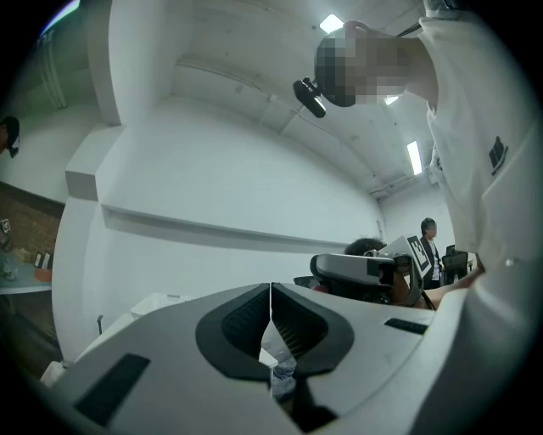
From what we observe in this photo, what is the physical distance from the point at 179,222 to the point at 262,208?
2.445ft

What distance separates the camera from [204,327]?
0.144ft

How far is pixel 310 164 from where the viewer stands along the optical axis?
2.010m

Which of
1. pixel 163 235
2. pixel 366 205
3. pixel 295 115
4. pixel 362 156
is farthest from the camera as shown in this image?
pixel 366 205

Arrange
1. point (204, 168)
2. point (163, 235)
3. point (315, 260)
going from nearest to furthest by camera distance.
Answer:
point (315, 260) → point (163, 235) → point (204, 168)

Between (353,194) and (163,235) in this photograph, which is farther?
(353,194)

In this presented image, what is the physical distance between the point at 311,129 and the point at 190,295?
264.7cm

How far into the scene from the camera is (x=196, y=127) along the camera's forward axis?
112.6 cm

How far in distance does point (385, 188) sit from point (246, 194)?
4.119 metres

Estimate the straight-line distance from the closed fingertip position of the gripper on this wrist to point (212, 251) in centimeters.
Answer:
107.2

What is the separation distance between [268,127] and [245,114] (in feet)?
1.337

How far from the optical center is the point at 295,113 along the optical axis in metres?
1.537

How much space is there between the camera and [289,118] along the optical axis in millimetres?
1660

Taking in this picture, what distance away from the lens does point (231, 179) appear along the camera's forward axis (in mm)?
1159

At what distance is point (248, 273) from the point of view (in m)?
1.105

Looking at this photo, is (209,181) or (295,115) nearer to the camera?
(209,181)

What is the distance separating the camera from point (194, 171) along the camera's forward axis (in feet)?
3.265

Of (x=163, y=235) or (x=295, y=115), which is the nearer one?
(x=163, y=235)

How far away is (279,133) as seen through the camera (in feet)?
6.095

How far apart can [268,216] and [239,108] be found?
5.395 feet

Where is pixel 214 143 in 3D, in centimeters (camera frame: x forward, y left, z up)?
(118.7, 62.5, 78.2)

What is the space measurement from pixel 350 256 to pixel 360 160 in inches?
123.92

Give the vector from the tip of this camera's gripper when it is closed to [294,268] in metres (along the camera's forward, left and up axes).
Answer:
(1.267, -0.240, -0.541)

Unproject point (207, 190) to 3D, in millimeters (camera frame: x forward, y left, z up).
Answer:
(1006, 555, 218)

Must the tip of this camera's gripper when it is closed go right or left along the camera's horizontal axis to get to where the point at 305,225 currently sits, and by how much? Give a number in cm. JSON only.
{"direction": "right", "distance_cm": 37.7}

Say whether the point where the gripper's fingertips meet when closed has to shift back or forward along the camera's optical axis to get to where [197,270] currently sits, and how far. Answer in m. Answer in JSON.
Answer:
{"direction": "forward", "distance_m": 0.789}

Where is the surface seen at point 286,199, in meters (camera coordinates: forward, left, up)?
(1.440, -0.153, 0.196)
